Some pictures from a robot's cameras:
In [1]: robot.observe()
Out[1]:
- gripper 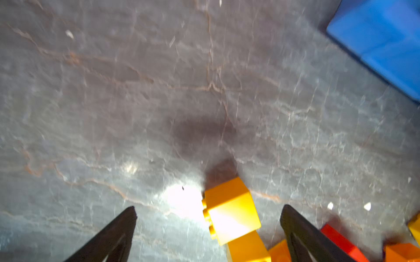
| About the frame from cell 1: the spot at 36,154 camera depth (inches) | 5.2 |
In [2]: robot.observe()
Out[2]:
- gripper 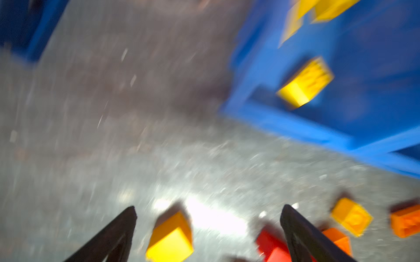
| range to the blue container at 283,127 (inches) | 5.7 |
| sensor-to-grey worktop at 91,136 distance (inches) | 6.7 |
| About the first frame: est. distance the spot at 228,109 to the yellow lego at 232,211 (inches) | 3.4 |
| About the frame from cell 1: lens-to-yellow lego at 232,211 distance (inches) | 4.8 |
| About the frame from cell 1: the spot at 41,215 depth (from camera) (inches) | 5.4 |
